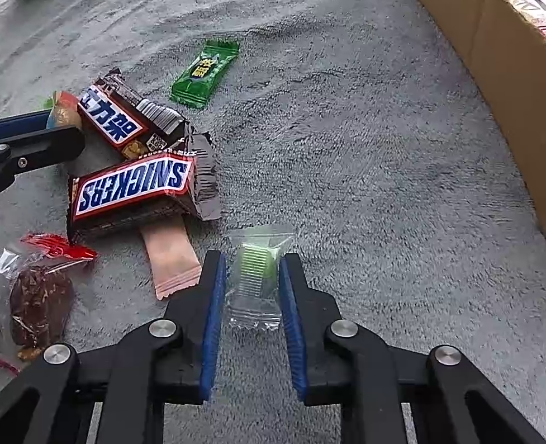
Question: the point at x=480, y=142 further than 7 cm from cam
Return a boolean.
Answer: true

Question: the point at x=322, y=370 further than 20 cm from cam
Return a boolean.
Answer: false

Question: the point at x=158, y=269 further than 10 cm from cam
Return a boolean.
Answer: true

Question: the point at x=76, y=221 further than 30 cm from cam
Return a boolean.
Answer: false

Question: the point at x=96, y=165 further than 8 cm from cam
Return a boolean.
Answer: true

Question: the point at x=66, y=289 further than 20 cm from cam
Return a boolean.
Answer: false

